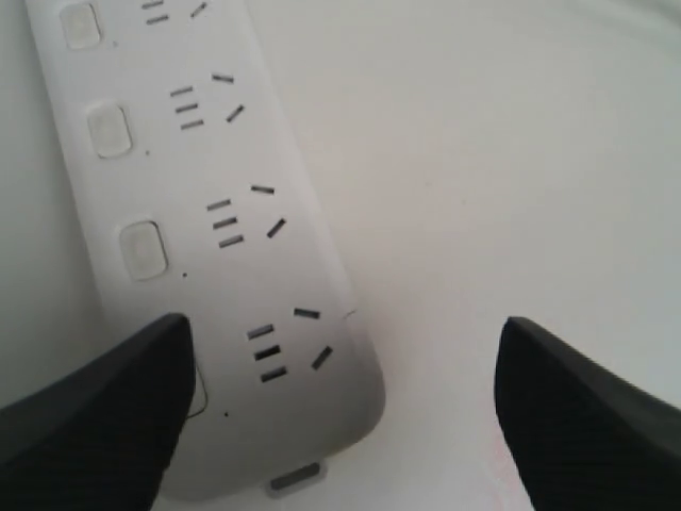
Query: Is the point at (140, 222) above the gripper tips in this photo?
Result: yes
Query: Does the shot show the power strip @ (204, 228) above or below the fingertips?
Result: above
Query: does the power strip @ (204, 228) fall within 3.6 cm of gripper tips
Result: no
